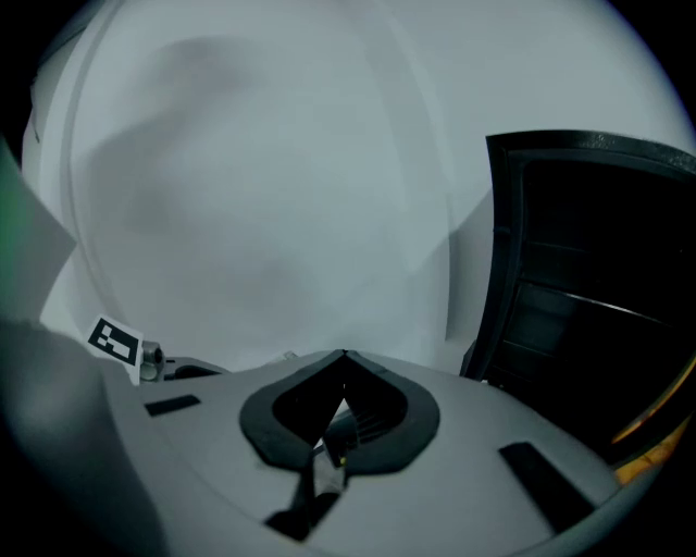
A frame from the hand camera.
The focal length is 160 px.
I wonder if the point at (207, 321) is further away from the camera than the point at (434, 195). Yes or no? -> no
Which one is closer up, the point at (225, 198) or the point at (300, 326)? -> the point at (225, 198)
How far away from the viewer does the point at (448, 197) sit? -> Approximately 436 mm.
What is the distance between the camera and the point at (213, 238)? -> I'd say 273 mm.
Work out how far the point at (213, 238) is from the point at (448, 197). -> Just about 627 mm.
